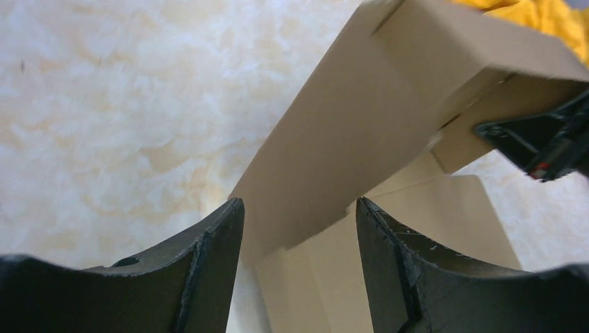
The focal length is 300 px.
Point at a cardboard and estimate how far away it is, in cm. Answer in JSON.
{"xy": [430, 67], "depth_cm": 13.7}
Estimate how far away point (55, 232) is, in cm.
22.0
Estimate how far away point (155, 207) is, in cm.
25.4
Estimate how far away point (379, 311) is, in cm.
10.3
